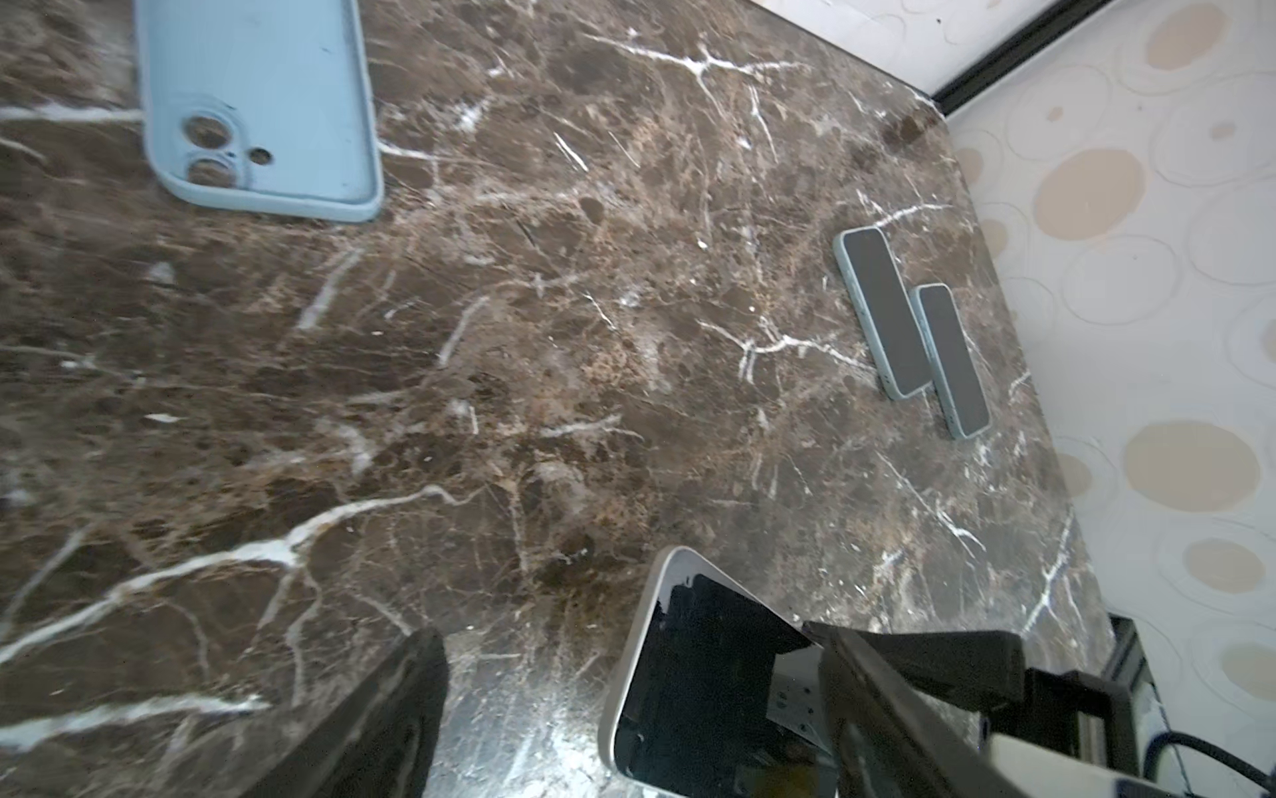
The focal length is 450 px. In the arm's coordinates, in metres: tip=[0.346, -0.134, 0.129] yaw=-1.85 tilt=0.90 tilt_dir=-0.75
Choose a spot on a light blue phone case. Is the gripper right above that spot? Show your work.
Light blue phone case: pixel (250, 70)
Spot straight below the gripper: (488, 603)
Offset right in the image ≈ -0.119 m
Offset up in the image ≈ 0.202 m
Image right, in the arm's axes = (cos(yaw), sin(yaw)) = (cos(-1.85), sin(-1.85)) = (-0.276, -0.961)
Image up, in the arm's axes = (-sin(yaw), cos(yaw)) = (0.961, -0.276)
Move = offset right × image right + offset up × image up = -0.119 × (-0.276, -0.961) + 0.202 × (0.961, -0.276) = (0.227, 0.059) m
New position = tip + move = (0.346, -0.134) + (0.227, 0.059) = (0.573, -0.075) m
Length of the move = √(0.227² + 0.059²) = 0.235 m
Lined up (within 0.02 m)? 0.235 ≥ 0.02, so no
